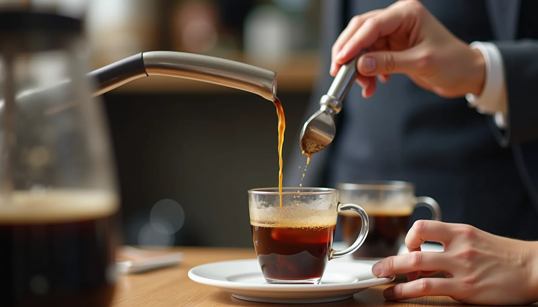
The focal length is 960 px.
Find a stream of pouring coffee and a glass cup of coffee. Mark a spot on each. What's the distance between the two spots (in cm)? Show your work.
Stream of pouring coffee: at (280, 142), depth ≈ 80.5 cm
Glass cup of coffee: at (298, 231), depth ≈ 75.9 cm
Difference across the image ≈ 7.2 cm
Depth difference = 80.5 - 75.9 = 4.6 cm
Total distance = sqrt(difference across the image^2 + depth difference^2) = sqrt(7.2^2 + 4.6^2) = 8.5 cm
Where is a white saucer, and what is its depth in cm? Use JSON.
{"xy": [262, 291], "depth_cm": 70.5}
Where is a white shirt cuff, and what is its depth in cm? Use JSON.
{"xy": [491, 85], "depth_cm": 97.9}
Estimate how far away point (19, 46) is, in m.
0.56
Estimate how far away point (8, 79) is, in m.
0.57
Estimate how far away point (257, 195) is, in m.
0.78
